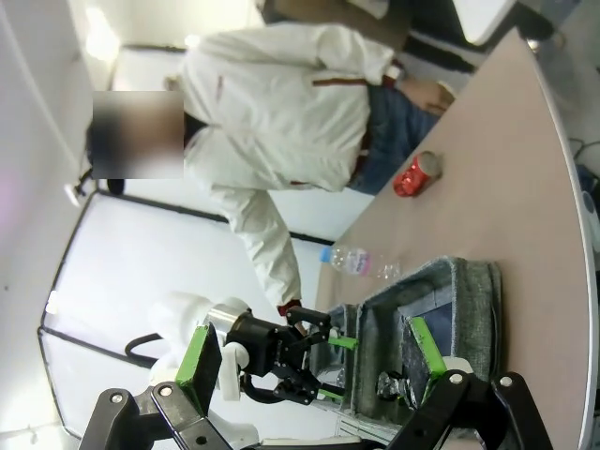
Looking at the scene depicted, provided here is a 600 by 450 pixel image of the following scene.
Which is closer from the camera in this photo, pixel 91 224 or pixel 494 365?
pixel 494 365

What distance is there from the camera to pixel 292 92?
0.782 metres

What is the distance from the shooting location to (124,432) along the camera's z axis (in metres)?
0.080

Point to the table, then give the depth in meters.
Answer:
(506, 187), 0.398 meters

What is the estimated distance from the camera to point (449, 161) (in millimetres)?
566

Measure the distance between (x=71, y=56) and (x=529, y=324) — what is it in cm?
252.8

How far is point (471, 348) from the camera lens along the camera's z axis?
0.330 meters

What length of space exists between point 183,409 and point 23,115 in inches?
85.08

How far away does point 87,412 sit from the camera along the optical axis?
1434 mm

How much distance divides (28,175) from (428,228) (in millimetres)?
2118

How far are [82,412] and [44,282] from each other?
88.7 centimetres

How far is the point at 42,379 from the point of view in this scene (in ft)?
5.517

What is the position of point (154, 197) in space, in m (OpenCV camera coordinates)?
(-0.839, -0.197, 1.838)

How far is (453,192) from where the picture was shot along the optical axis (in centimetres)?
53.6

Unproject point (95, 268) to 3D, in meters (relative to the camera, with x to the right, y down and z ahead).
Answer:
(-1.102, 0.199, 1.604)

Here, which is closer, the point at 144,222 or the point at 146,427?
the point at 146,427

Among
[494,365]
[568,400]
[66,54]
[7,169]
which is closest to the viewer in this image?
[568,400]

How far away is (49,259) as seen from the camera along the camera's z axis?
1.822 metres
